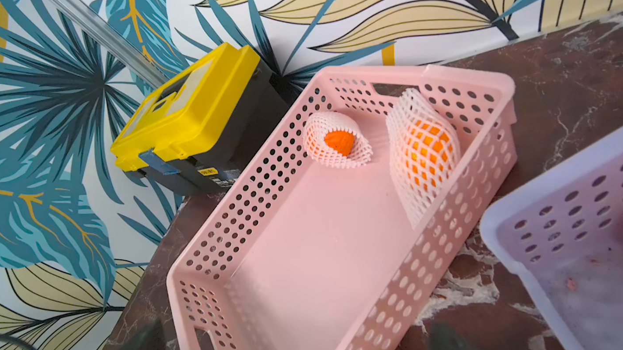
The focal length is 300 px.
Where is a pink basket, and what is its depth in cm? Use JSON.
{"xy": [305, 275], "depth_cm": 34.8}
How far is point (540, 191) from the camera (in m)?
0.171
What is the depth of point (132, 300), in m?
0.585
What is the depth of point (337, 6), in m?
0.421
